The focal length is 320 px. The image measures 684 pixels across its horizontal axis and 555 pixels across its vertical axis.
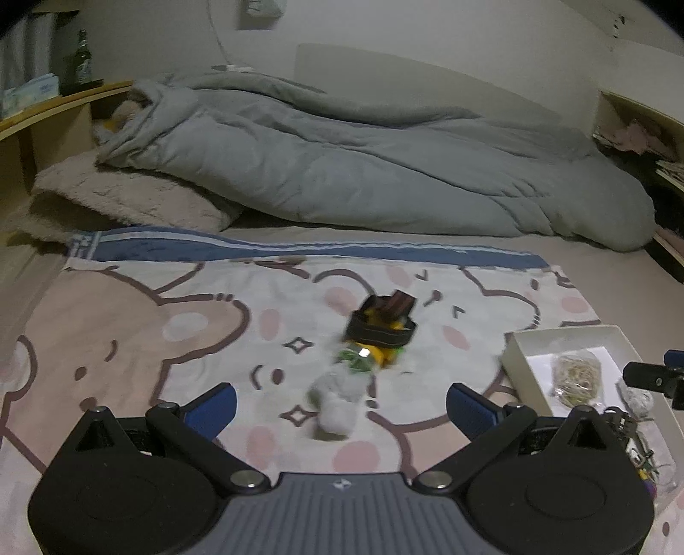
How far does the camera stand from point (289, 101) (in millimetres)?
702

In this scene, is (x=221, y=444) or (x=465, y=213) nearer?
(x=221, y=444)

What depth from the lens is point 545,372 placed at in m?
0.39

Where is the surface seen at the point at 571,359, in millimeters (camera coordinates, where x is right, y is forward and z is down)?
(342, 381, 70)

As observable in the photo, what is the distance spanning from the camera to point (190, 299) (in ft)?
1.36

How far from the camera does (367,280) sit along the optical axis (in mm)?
469

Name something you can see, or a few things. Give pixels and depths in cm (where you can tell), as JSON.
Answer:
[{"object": "rumpled grey duvet", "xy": [363, 170], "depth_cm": 63.1}, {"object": "white shallow box", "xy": [519, 354], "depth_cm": 35.8}, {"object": "bottle", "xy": [83, 57]}, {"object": "fuzzy pillow", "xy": [124, 200], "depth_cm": 43.2}, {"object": "cartoon-print blanket", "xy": [179, 324], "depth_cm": 38.5}]

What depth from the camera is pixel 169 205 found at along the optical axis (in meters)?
0.48

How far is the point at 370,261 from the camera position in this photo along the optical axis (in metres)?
0.48

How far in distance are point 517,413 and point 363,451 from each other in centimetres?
23.8

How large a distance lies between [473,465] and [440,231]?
67.2cm

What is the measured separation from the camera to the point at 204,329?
388 mm

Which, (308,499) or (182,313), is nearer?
(308,499)

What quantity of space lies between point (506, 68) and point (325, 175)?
101.0cm

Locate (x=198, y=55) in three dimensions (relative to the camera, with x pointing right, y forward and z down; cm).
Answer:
(-48.0, 73.1, -86.5)

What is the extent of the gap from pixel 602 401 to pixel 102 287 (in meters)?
0.77

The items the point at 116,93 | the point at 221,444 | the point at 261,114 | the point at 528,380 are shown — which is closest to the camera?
the point at 221,444

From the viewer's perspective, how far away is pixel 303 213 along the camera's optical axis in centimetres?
61.0
